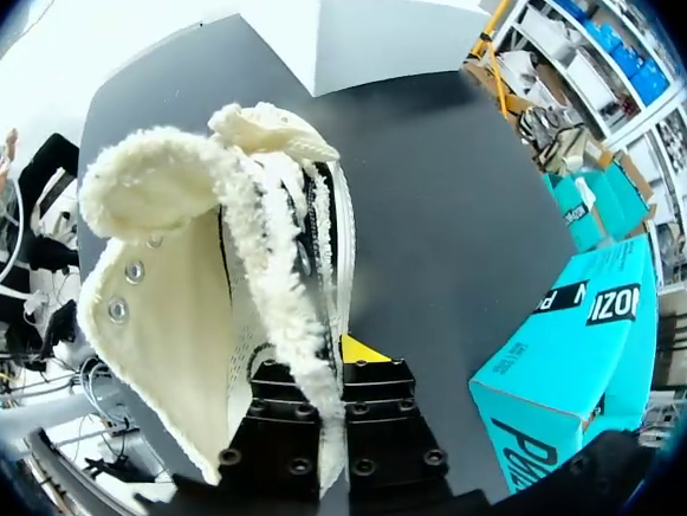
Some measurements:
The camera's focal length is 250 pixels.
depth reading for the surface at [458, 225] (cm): 25.7
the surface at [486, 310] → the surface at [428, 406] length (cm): 12.2
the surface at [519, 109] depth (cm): 121.4
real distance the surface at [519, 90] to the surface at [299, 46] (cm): 212.3
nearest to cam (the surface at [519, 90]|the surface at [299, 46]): surface at [299, 46]
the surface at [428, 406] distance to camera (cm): 21.8
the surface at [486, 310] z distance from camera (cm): 24.4
